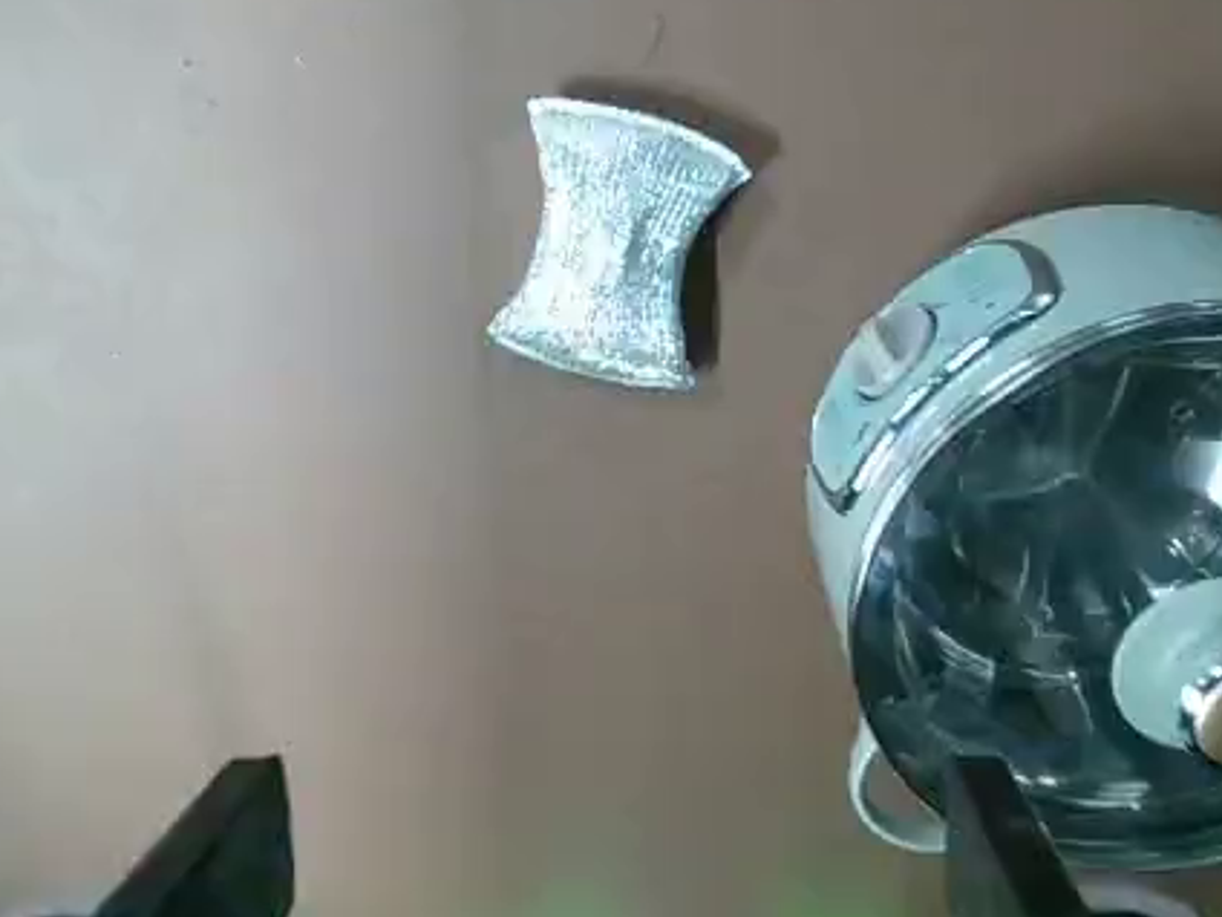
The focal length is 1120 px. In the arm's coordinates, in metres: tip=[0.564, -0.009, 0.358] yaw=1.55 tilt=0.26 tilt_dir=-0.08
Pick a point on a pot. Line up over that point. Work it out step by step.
Pot: at (1168, 523)
Going straight down, the gripper lands at: (681, 214)
Error right in the picture ≈ 0.213 m
Error up in the picture ≈ -0.134 m
Picture right, in the arm's axes = (cos(yaw), sin(yaw)) = (cos(1.55), sin(1.55)) = (0.021, 1.000)
Picture up, in the arm's axes = (-sin(yaw), cos(yaw)) = (-1.000, 0.021)
Move = error right * picture right + error up * picture up = 0.213 * (0.021, 1.000) + (-0.134) * (-1.000, 0.021) = (0.138, 0.210) m
Target = tip + move = (0.564, -0.009) + (0.138, 0.210) = (0.702, 0.201) m
Length of the move = sqrt(0.138^2 + 0.210^2) = 0.251 m
Already lined up (within 0.02 m)? 0.251 >= 0.02, so no
